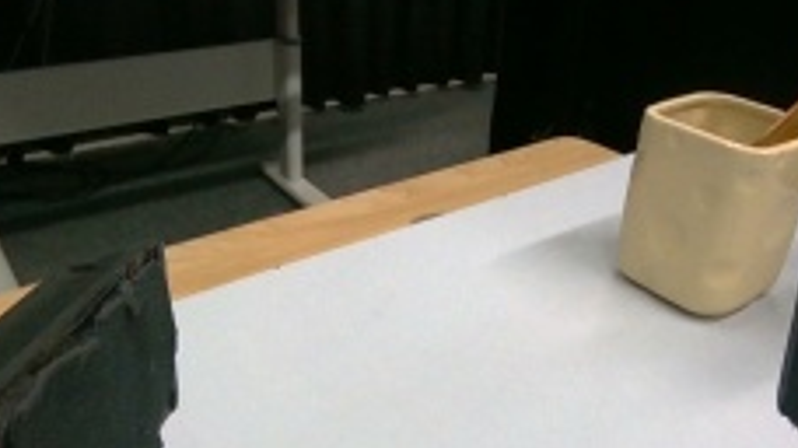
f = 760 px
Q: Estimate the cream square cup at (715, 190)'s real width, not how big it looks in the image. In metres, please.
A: roughly 0.095 metres
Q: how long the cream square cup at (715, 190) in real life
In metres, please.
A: roughly 0.135 metres
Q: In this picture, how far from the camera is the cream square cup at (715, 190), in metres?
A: roughly 0.415 metres
